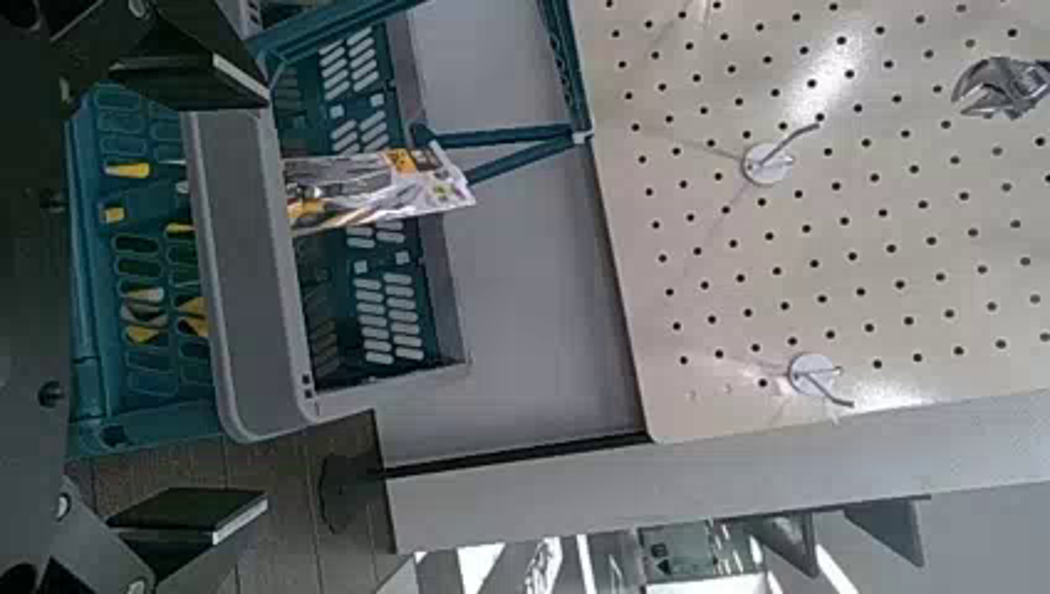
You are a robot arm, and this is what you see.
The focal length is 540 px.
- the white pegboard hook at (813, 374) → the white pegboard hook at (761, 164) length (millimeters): 175
